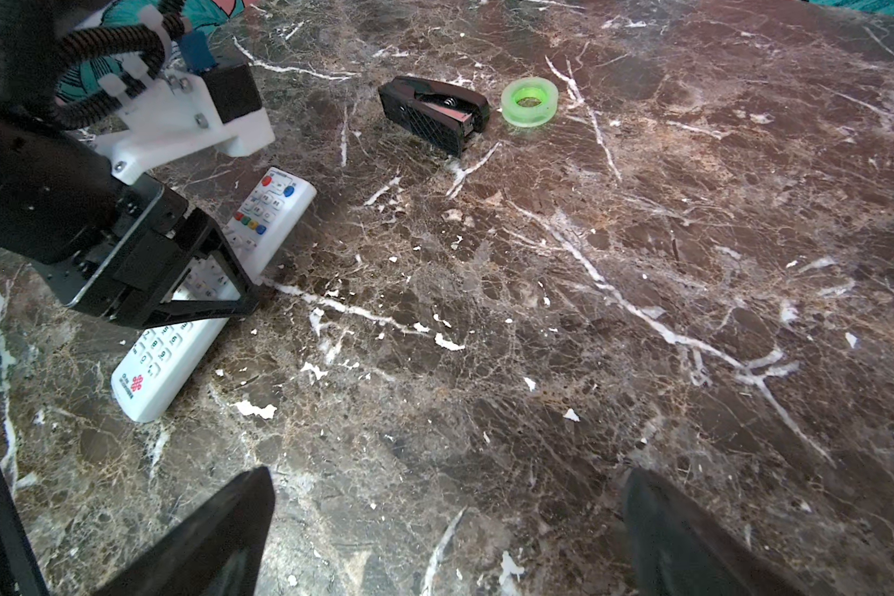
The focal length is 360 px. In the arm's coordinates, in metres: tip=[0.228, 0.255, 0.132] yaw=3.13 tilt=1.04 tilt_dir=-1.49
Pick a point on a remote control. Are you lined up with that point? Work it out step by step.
Remote control: pixel (161, 360)
Spot straight below the gripper: (476, 512)
Offset right in the image ≈ -0.199 m
Offset up in the image ≈ 0.082 m
Image right, in the arm's axes = (cos(yaw), sin(yaw)) = (cos(3.13), sin(3.13)) = (-1.000, 0.012)
Image up, in the arm's axes = (-sin(yaw), cos(yaw)) = (-0.012, -1.000)
Move = offset right × image right + offset up × image up = -0.199 × (-1.000, 0.012) + 0.082 × (-0.012, -1.000) = (0.198, -0.084) m
Goal = tip + move = (0.228, 0.255) + (0.198, -0.084) = (0.426, 0.171) m
Distance to move = √(0.198² + (-0.084)²) = 0.215 m
Lined up (within 0.02 m)? 0.215 ≥ 0.02, so no
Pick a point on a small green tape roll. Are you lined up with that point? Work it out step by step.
Small green tape roll: pixel (529, 101)
Spot straight below the gripper: (476, 512)
Offset right in the image ≈ 0.068 m
Offset up in the image ≈ 0.307 m
Image right, in the arm's axes = (cos(yaw), sin(yaw)) = (cos(3.13), sin(3.13)) = (-1.000, 0.012)
Image up, in the arm's axes = (-sin(yaw), cos(yaw)) = (-0.012, -1.000)
Move = offset right × image right + offset up × image up = 0.068 × (-1.000, 0.012) + 0.307 × (-0.012, -1.000) = (-0.072, -0.306) m
Goal = tip + move = (0.228, 0.255) + (-0.072, -0.306) = (0.156, -0.051) m
Distance to move = √((-0.072)² + (-0.306)²) = 0.314 m
Lined up (within 0.02 m)? 0.314 ≥ 0.02, so no
